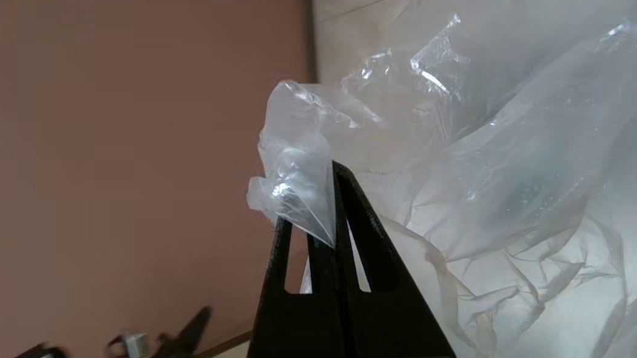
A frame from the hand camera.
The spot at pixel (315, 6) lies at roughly 107.1 centimetres from the camera.
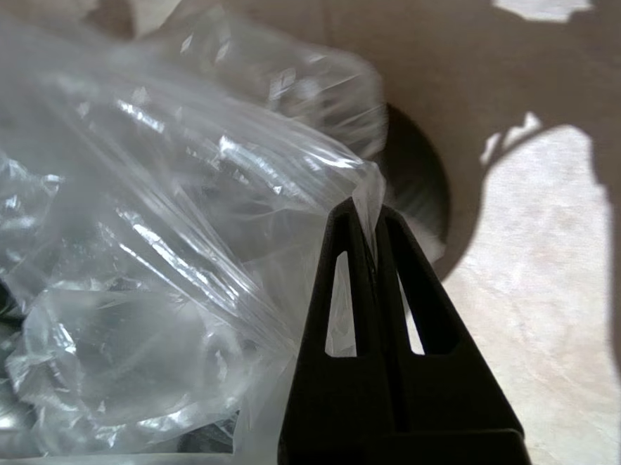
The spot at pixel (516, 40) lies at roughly 29.2 centimetres from the camera.
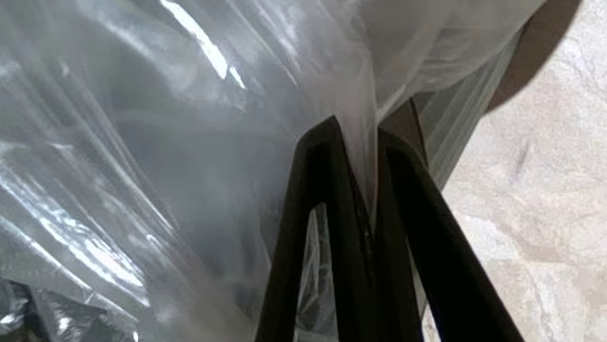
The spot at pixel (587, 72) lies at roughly 39.4 centimetres from the camera.
